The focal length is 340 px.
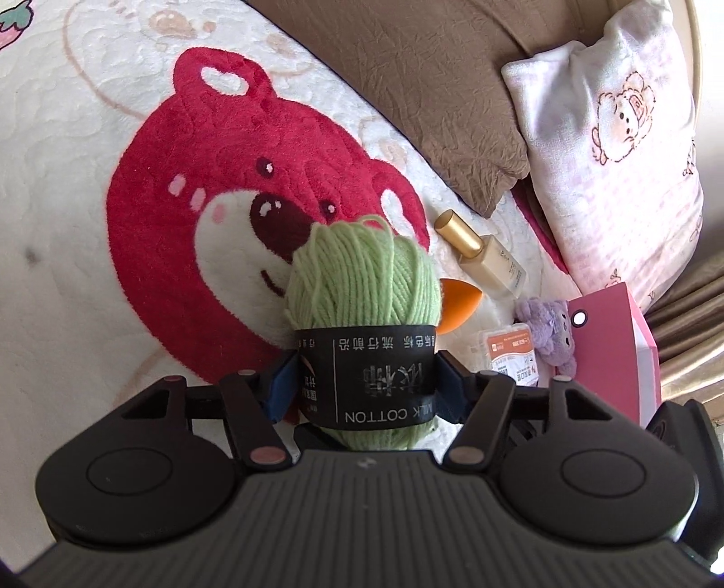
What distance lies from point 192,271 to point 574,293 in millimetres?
519

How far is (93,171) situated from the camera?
0.127 m

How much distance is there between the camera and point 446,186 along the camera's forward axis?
32.3cm

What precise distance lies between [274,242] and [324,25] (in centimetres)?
20.8

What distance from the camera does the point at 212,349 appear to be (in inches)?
5.75

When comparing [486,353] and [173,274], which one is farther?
[486,353]

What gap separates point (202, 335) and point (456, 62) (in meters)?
0.293

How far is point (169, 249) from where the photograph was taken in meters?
0.146

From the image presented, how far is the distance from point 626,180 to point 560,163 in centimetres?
15.5

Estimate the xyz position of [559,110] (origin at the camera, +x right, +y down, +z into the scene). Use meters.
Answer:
(0.203, -0.176, 0.277)

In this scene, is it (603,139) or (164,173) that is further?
(603,139)

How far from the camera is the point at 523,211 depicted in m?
0.412

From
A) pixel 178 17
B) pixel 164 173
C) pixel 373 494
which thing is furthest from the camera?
pixel 178 17

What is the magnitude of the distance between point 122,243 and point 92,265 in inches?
0.75

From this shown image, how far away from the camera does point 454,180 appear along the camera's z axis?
316mm

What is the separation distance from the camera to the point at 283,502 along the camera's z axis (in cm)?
4.8

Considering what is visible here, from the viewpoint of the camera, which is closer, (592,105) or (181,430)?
(181,430)

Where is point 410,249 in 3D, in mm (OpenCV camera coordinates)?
(19, -12, 141)

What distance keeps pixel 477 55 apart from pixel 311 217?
0.731 ft

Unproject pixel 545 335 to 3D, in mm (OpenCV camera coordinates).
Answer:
(185, 59, 308)

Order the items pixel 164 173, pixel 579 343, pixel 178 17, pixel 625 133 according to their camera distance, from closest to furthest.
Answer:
1. pixel 164 173
2. pixel 178 17
3. pixel 625 133
4. pixel 579 343

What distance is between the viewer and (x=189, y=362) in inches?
5.39

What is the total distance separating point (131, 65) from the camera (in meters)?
0.150
